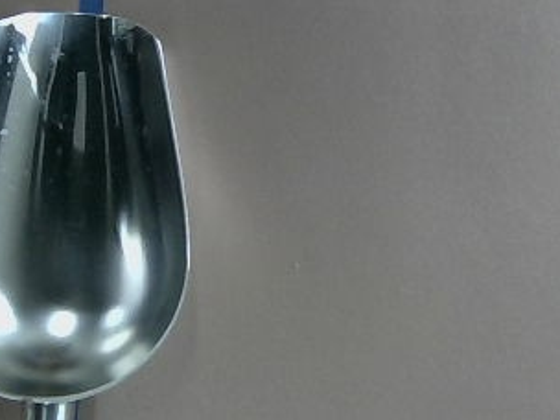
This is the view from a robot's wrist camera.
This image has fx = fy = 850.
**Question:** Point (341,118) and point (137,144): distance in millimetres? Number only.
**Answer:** 85

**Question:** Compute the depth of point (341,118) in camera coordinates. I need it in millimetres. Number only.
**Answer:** 349

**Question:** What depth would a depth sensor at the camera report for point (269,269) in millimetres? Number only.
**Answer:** 352

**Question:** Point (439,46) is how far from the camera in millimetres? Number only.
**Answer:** 350

